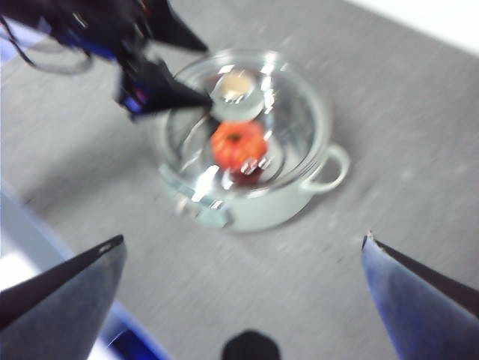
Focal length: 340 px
In the wrist camera image, which vertical direction is the pot handle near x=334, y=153 from the lid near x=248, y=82? Reply with down or up. -> down
is the pot handle on the left of the claw? (Y/N) -> N
Someone wants to drag the orange pumpkin to the pot handle. Do they drag it right or left in the picture? -> right
